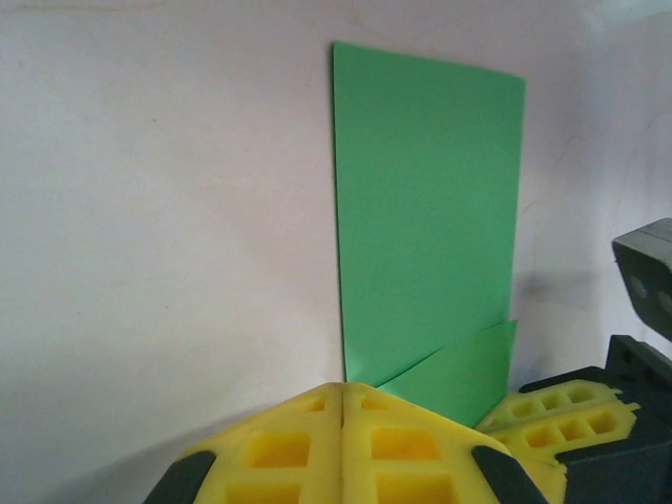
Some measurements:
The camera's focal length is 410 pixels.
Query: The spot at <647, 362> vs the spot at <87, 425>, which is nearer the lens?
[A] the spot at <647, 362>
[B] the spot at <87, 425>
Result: B
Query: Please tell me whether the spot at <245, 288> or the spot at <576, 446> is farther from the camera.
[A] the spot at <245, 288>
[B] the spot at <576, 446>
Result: B
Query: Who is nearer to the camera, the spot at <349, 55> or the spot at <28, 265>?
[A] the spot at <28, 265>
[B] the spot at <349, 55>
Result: A
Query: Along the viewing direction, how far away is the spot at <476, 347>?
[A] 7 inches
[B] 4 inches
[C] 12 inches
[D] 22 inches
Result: A
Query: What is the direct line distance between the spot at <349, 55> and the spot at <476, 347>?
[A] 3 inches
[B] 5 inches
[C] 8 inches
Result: B
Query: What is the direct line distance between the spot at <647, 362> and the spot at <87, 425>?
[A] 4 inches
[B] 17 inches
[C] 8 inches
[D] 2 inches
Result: C
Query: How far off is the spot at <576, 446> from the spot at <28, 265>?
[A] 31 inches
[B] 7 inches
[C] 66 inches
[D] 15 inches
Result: B
